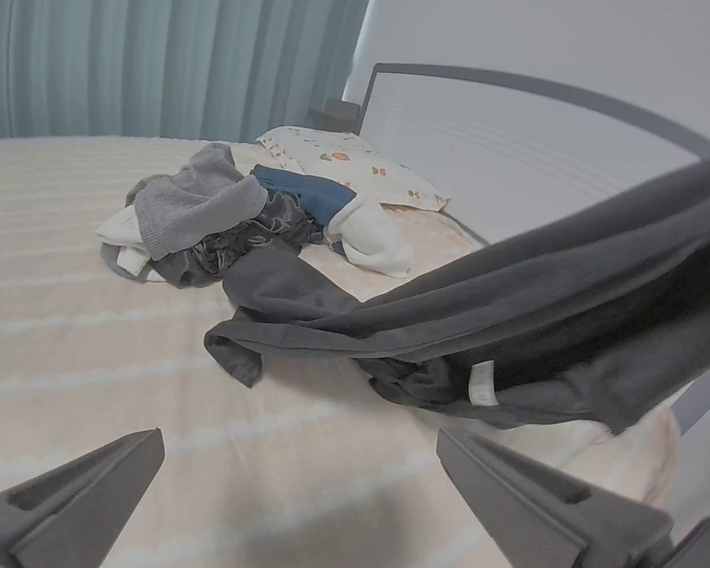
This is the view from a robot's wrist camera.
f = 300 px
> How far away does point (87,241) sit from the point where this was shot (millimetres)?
Roughly 324 millimetres
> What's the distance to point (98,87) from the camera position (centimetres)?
Roughly 89.2 centimetres
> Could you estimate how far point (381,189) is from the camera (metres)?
Roughly 0.792 metres
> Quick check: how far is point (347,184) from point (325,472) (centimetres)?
Roughly 67.1 centimetres
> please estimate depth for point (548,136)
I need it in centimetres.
Roughly 59.8 centimetres
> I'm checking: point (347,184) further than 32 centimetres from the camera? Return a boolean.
True
